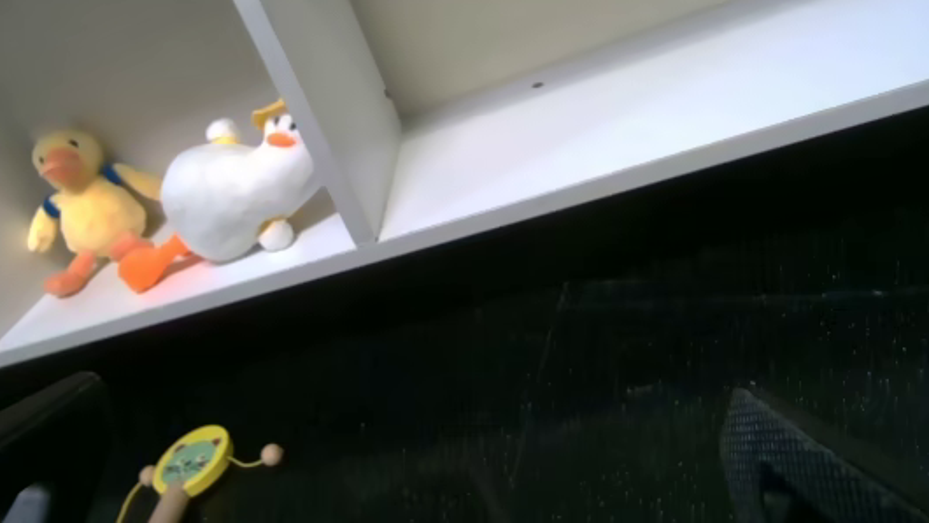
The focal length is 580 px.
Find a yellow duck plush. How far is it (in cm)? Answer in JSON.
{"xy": [93, 209], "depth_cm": 44.8}
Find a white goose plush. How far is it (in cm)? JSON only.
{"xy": [237, 186], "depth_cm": 34.4}
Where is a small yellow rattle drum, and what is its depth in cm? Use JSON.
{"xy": [195, 462], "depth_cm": 34.0}
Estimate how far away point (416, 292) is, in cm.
42.6
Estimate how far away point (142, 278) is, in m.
0.387
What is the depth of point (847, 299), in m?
0.277
